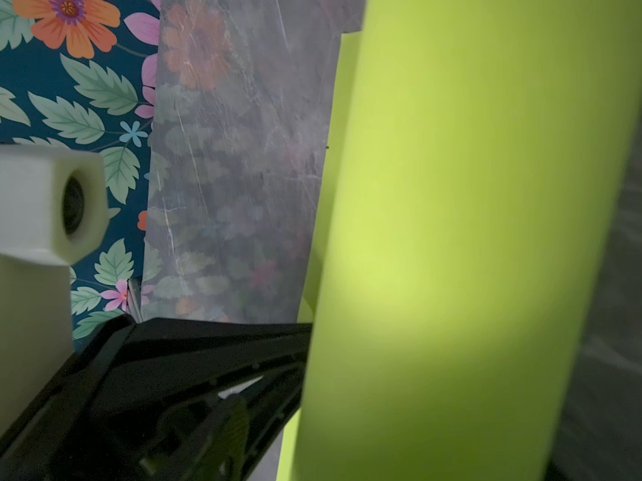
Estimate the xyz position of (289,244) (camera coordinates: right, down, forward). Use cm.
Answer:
(-1.4, 0.2, 14.9)

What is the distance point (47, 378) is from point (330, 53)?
142 millimetres

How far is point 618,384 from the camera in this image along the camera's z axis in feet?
0.19

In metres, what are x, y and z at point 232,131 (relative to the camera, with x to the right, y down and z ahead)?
(-0.052, -0.062, 0.191)

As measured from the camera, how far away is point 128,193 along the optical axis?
16.10 inches

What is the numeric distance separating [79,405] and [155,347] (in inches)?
1.00

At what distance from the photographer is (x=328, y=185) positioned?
125mm

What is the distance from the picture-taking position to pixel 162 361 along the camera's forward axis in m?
0.11

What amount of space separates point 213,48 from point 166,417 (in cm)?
20.5

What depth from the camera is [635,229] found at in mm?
56

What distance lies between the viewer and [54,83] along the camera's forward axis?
1.286 feet

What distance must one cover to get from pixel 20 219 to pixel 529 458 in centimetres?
13.0

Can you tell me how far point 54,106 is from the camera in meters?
0.40

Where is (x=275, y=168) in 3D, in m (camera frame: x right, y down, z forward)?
(-0.021, -0.034, 0.155)

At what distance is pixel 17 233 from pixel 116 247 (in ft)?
1.31

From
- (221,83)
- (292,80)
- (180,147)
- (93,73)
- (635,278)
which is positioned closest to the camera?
(635,278)

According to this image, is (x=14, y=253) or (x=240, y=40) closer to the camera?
(x=14, y=253)

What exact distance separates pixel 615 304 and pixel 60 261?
0.13 metres

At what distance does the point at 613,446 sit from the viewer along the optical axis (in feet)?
0.19

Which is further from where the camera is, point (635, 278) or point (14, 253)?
point (14, 253)

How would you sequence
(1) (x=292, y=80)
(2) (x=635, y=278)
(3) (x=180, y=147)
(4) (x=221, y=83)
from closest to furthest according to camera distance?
1. (2) (x=635, y=278)
2. (1) (x=292, y=80)
3. (4) (x=221, y=83)
4. (3) (x=180, y=147)

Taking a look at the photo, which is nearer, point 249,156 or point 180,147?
point 249,156

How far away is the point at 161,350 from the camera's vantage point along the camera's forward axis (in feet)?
0.37
